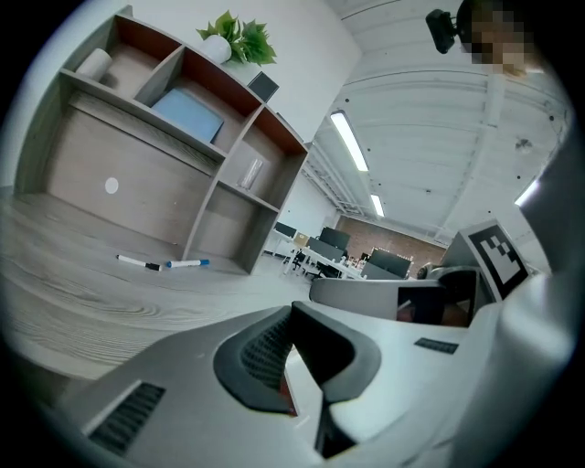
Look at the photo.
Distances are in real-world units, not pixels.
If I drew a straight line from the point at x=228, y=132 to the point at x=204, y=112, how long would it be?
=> 114 mm
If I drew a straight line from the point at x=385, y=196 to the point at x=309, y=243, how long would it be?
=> 2439 mm
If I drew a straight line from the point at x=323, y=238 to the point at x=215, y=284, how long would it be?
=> 2505 mm
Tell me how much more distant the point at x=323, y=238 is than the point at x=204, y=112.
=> 2379 mm
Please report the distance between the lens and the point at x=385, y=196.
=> 3155 mm
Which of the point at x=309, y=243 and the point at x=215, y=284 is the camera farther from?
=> The point at x=309, y=243
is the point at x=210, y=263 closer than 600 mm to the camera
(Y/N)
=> Y
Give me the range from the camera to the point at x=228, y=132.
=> 414 mm
